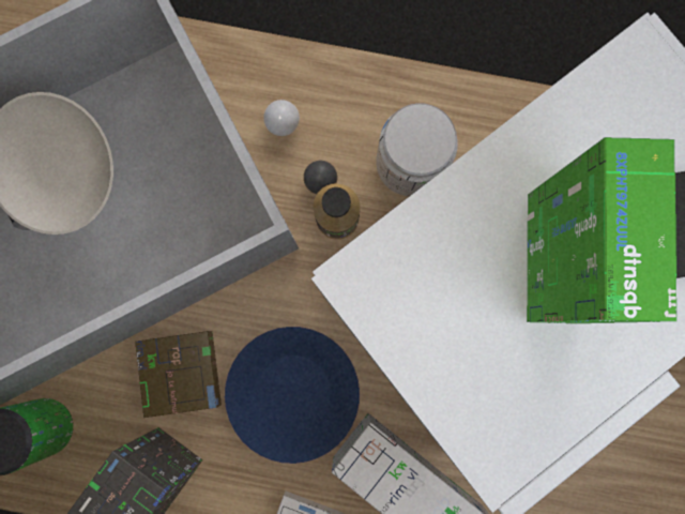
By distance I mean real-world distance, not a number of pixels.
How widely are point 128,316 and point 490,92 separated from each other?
49.1cm

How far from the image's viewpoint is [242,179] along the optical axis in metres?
0.89

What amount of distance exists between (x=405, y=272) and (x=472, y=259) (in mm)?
51

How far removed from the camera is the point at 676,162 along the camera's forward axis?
0.56m

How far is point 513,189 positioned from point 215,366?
44.2cm

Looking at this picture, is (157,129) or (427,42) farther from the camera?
(427,42)

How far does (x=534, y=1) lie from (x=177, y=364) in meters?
1.30

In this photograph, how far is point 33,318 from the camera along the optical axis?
87.6 cm

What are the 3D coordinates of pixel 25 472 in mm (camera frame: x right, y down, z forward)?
(-362, 246, 862)

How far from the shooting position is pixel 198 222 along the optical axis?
88.6 centimetres

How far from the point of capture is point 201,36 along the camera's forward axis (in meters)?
0.91

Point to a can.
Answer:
(32, 433)

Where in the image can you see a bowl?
(52, 164)

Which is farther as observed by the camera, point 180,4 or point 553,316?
point 180,4

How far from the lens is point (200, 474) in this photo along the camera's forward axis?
2.824ft

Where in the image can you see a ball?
(319, 176)

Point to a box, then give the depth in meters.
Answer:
[605, 237], 0.390 meters

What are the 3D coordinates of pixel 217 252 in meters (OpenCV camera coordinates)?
(-0.146, -0.006, 0.882)

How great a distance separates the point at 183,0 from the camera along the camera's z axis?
174.4 cm

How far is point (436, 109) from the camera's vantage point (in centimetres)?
78.4
